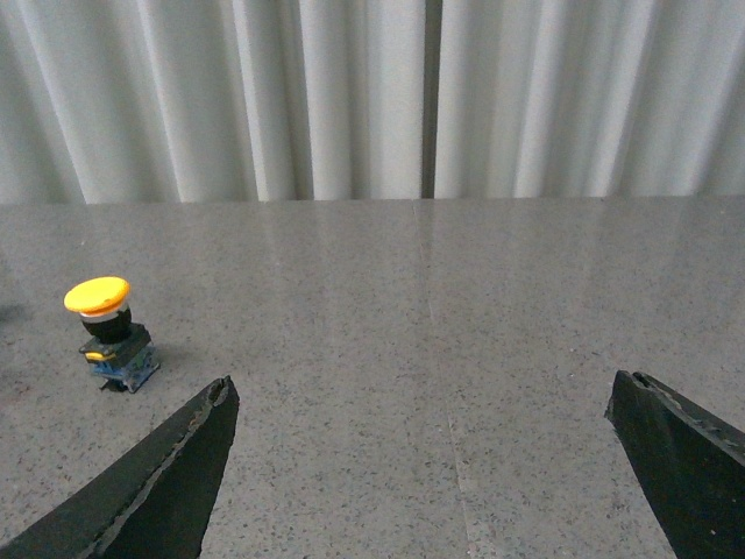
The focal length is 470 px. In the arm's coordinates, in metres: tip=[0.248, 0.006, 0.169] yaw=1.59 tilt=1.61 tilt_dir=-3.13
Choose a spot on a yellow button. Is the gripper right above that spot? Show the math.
Yellow button: pixel (97, 295)
Where the gripper would land: below the image
Gap right in the image: about -0.190 m
Gap up in the image: about 0.184 m
Image right, in the arm's axes = (cos(yaw), sin(yaw)) = (cos(1.59), sin(1.59)) = (-0.019, 1.000)
Image up, in the arm's axes = (-sin(yaw), cos(yaw)) = (-1.000, -0.019)
Move = gap right * image right + gap up * image up = -0.190 * (-0.019, 1.000) + 0.184 * (-1.000, -0.019) = (-0.180, -0.193) m
Goal = tip + move = (0.248, 0.006) + (-0.180, -0.193) = (0.068, -0.187) m
Distance to move = sqrt((-0.180)^2 + (-0.193)^2) = 0.264 m
Lined up (within 0.02 m)? 0.264 >= 0.02, so no
